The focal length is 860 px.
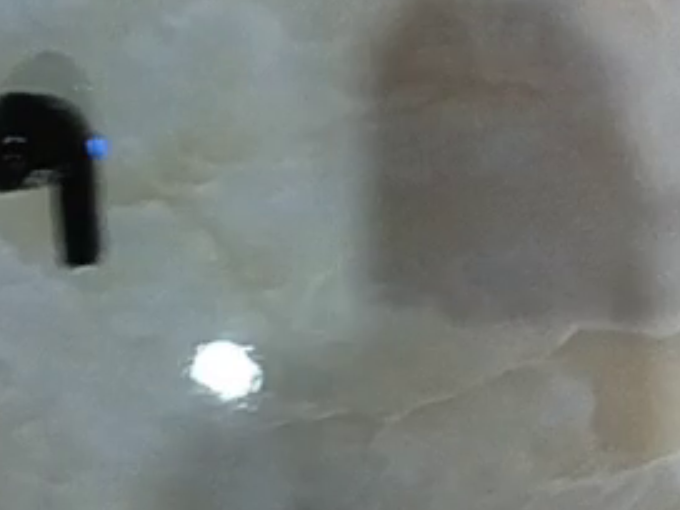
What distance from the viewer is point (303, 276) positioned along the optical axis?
13.9cm

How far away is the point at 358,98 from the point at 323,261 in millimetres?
27

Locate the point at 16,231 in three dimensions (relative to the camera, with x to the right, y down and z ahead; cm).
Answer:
(-5.6, -0.4, 14.0)

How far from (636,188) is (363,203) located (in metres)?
0.044

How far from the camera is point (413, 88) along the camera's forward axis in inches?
5.03

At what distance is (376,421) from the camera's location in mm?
147

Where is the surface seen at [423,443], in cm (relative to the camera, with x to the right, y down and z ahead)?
(1.5, 3.3, 14.8)

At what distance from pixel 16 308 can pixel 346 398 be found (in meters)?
0.061

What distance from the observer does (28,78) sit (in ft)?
0.430

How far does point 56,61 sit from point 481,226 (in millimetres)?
73

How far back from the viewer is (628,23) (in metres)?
0.122

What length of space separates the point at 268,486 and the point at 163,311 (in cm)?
3.9

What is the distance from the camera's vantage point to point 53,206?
0.453ft

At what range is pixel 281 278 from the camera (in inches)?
5.49

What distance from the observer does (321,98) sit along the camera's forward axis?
0.424ft

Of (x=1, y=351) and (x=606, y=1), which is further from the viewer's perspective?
(x=1, y=351)

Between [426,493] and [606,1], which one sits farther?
[426,493]

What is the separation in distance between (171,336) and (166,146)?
3.3 centimetres

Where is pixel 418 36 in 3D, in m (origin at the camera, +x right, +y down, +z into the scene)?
(0.012, -0.033, 0.125)

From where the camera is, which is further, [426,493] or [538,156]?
[426,493]

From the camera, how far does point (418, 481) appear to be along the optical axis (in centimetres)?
15.1
